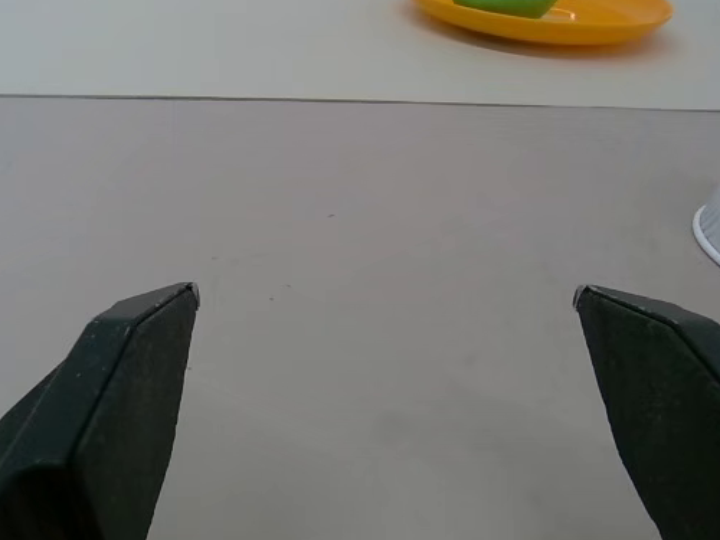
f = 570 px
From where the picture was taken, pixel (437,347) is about 0.16 m away.
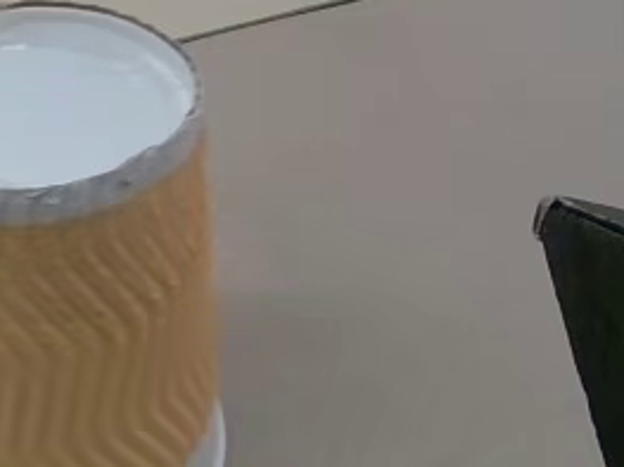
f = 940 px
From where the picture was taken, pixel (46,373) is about 0.15 m away.
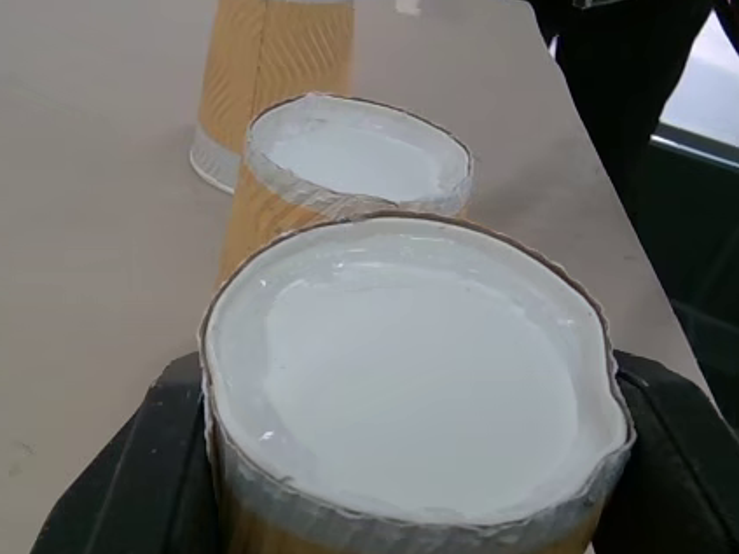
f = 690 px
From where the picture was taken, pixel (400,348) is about 0.08 m away.
